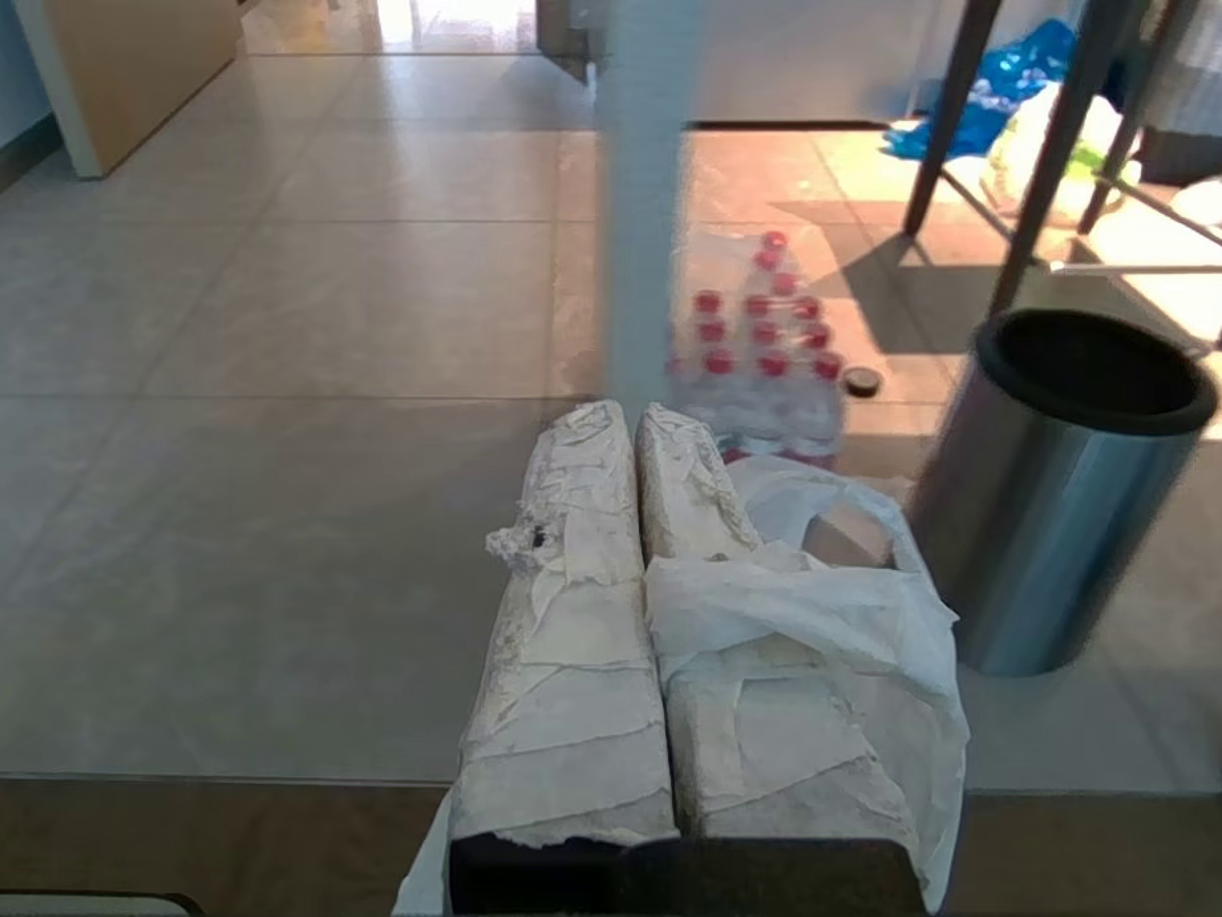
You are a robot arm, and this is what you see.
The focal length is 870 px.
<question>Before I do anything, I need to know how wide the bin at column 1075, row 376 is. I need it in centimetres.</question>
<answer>~19.9 cm</answer>
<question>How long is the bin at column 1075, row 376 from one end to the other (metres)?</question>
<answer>~0.323 m</answer>
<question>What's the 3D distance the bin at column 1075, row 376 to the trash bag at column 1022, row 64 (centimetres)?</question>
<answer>~150.8 cm</answer>
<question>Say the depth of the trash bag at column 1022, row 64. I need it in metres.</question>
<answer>~1.961 m</answer>
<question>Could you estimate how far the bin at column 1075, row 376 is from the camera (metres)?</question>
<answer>~0.855 m</answer>
